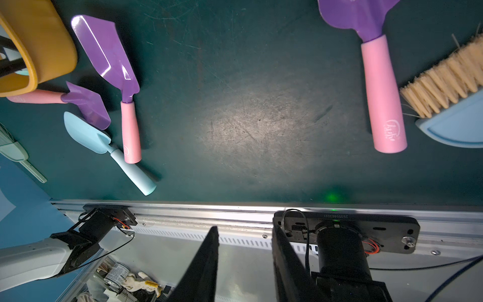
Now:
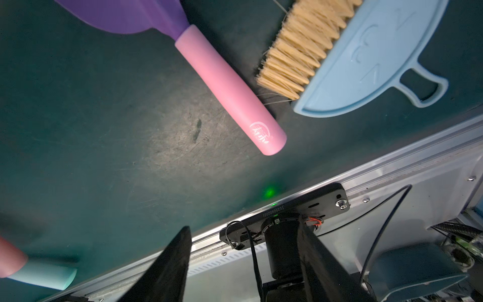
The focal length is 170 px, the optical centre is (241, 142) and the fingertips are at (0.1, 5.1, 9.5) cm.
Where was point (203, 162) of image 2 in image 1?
[309, 141]
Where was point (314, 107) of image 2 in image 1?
[438, 131]
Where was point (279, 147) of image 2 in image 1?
[398, 149]
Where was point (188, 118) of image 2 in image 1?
[324, 100]
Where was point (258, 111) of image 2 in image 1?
[398, 113]
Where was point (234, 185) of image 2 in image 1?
[319, 173]
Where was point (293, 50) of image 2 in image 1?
[450, 77]
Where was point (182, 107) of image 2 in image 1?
[326, 91]
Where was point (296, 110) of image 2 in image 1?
[422, 127]
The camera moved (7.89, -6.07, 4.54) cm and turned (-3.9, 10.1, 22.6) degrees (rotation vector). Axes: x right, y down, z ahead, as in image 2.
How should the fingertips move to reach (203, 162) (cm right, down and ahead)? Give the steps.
Same point in image 1: (309, 141)
Lens distortion: small
With the camera's turn undone = (309, 141) rotated by (3.9, -10.1, -22.6) degrees = (270, 111)
Disparity in x = 270 - 203 = 67 px
Pixels from centre = 270 - 241 = 29 px
Depth = (focal length × move right - pixels from centre × move ahead) / disparity = (170 × 7.89 - 29 × 4.54) / 67 = (1341.3 - 131.66) / 67 = 1209.64 / 67 = 18.1 cm
Right of the camera ≈ -4.0 cm
Down from the camera ≈ 1.9 cm
Offset = (right, down, depth) - fingertips = (-4.0, 1.9, 18.1) - (0.1, 5.1, 9.5) = (-4.1, -3.2, 8.6) cm
Between the fingers? no
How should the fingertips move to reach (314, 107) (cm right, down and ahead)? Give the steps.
Same point in image 1: (438, 131)
Lens distortion: small
With the camera's turn undone = (438, 131) rotated by (3.9, -10.1, -22.6) degrees = (365, 63)
Disparity in x = 365 - 314 = 51 px
Pixels from centre = 365 - 241 = 124 px
Depth = (focal length × move right - pixels from centre × move ahead) / disparity = (170 × 7.89 - 124 × 4.54) / 51 = (1341.3 - 562.96) / 51 = 778.34 / 51 = 15.3 cm
Right of the camera = (x - centre x) × depth / focal length = (314 - 241) × 15.3 / 170 = 6.6 cm
Down from the camera = (y - centre y) × depth / focal length = (107 - 142) × 15.3 / 170 = -3.1 cm
Offset = (right, down, depth) - fingertips = (6.6, -3.1, 15.3) - (0.1, 5.1, 9.5) = (6.5, -8.2, 5.8) cm
Between the fingers? no
